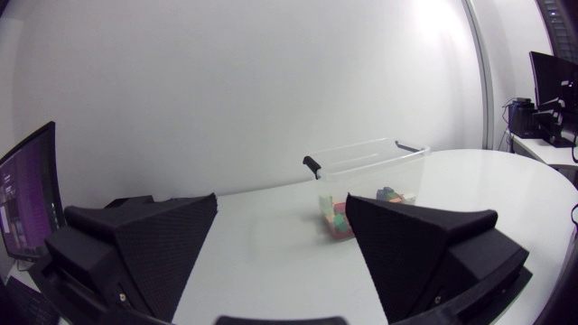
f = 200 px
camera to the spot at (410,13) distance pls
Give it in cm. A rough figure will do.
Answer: 72 cm
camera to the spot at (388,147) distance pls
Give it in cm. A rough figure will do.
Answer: 55 cm
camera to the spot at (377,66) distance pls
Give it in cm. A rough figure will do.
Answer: 77 cm
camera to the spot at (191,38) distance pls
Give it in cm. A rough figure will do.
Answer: 68 cm
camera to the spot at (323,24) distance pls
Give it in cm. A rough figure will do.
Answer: 71 cm
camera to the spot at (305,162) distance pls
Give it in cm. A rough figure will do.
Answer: 47 cm
